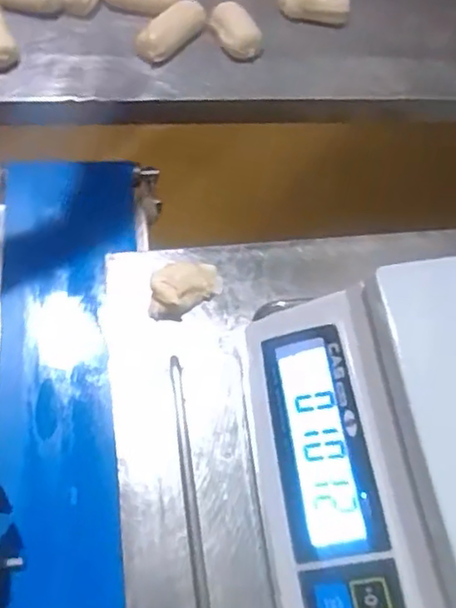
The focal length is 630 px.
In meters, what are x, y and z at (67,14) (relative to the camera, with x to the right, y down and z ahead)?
(-0.202, -0.364, 0.744)

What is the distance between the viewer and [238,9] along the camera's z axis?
0.751 m

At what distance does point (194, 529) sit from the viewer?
417 millimetres

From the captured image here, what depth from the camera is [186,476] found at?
0.434m

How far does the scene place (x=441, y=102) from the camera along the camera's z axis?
749 millimetres

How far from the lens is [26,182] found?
0.753 meters

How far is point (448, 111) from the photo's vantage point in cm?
75.5

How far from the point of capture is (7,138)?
28.62 inches

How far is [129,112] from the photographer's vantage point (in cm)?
70.6

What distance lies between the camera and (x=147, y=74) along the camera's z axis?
0.715 m
